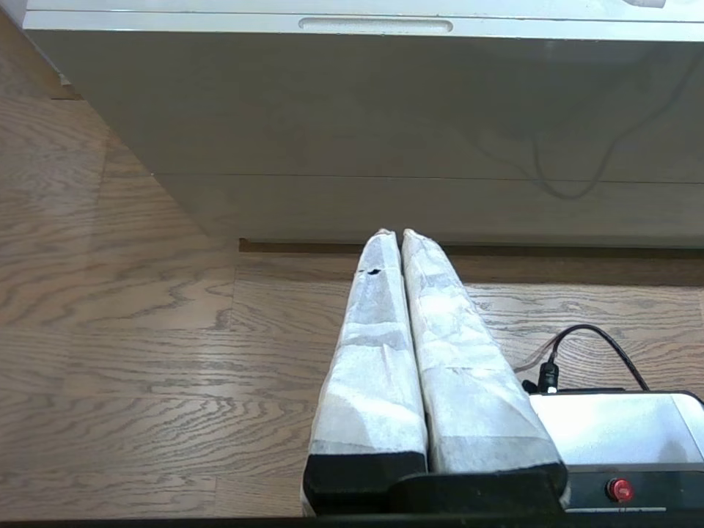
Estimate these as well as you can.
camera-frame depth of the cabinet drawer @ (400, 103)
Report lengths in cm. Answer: It's roughly 46.9 centimeters from the lens.
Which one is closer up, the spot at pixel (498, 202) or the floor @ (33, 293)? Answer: Pretty sure it's the spot at pixel (498, 202).
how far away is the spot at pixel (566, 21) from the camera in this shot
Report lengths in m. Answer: Roughly 0.387 meters.
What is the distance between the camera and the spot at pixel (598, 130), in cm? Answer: Estimated at 51.0 centimeters.
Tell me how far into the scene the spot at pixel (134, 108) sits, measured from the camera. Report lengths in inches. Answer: Around 19.2 inches.
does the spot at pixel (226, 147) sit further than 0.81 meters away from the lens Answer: no
